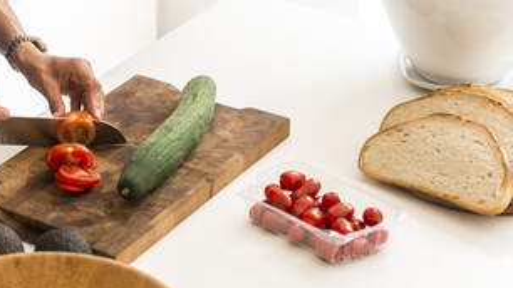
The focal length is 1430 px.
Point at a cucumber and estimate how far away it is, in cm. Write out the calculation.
Location: (170, 141)
Opposite edges: (124, 198), (213, 81)
Span in pixels = √((213 − 124)² + (198 − 81)²) = 147 px
Real span ≈ 19.1 cm
Depth = focal length × real span / span in pixels = 1430 × 19.1 / 147 = 185.8 cm
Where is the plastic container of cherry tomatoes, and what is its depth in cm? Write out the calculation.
Location: (309, 221)
Opposite edges: (245, 190), (389, 236)
Span in pixels = √((389 − 245)² + (236 − 190)²) = 151 px
Real span ≈ 18.5 cm
Depth = focal length × real span / span in pixels = 1430 × 18.5 / 151 = 175.2 cm
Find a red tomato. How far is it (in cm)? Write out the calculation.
Location: (69, 156)
Opposite edges: (47, 156), (93, 154)
Span in pixels = √((93 − 47)² + (156 − 154)²) = 46 px
Real span ≈ 5.8 cm
Depth = focal length × real span / span in pixels = 1430 × 5.8 / 46 = 180.3 cm
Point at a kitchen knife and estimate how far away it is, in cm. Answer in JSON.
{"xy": [36, 129], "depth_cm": 190.5}
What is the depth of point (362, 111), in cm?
206.8
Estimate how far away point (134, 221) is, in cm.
177.4
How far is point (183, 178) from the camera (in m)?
1.860
